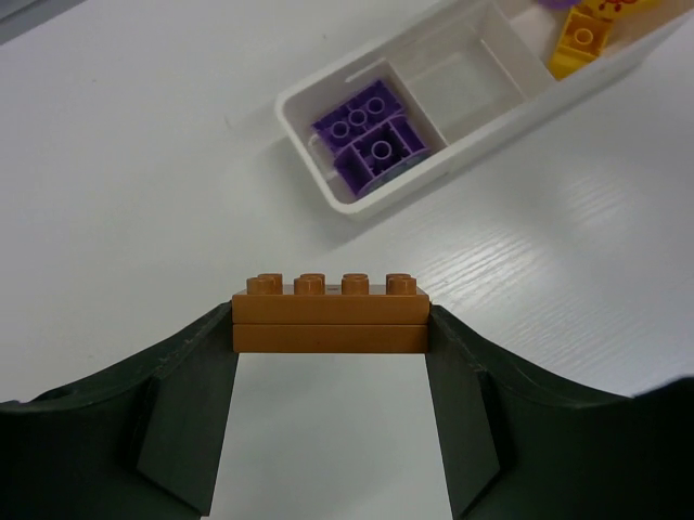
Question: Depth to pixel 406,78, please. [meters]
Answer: 0.335m, roughly.

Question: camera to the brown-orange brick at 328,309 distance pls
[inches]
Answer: It's roughly 5.3in from the lens.

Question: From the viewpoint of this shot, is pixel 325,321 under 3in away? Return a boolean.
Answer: False

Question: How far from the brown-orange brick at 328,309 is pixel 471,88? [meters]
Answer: Around 0.271m, point to point.

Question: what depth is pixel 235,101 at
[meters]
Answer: I'd say 0.351m.

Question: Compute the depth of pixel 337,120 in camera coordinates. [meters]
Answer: The camera is 0.320m from pixel 337,120.

